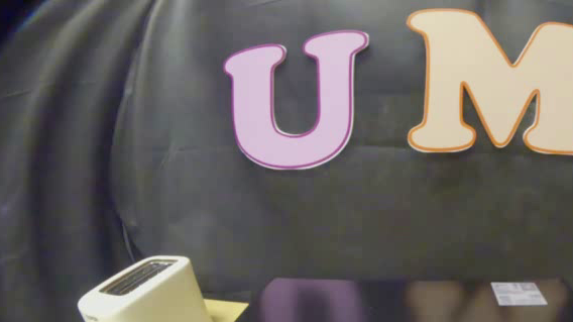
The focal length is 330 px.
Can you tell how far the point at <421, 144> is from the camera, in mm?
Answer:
The point at <421, 144> sits about 532 mm away.
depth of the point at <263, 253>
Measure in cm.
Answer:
Maybe 67.6 cm.
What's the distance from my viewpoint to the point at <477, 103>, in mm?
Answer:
I'd estimate 485 mm.
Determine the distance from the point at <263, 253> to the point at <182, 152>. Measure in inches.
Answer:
It comes to 12.8 in.
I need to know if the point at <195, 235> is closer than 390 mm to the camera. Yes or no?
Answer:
No.
